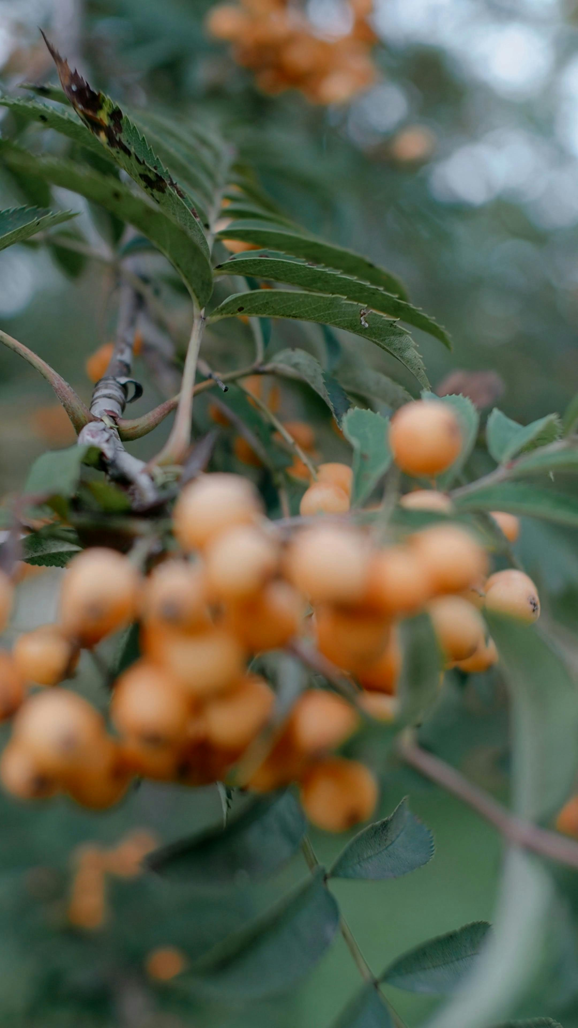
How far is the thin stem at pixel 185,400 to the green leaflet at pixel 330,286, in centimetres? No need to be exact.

Somewhere around 3 centimetres.

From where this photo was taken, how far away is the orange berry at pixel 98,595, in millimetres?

Around 91 millimetres.

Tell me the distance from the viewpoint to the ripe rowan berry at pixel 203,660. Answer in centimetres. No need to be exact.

Roughly 9 centimetres.

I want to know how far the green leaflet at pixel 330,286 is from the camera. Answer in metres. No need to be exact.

It's 0.14 metres away.

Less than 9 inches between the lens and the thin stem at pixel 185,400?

Yes.

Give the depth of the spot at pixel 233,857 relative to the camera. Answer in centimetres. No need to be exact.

10 centimetres, roughly.

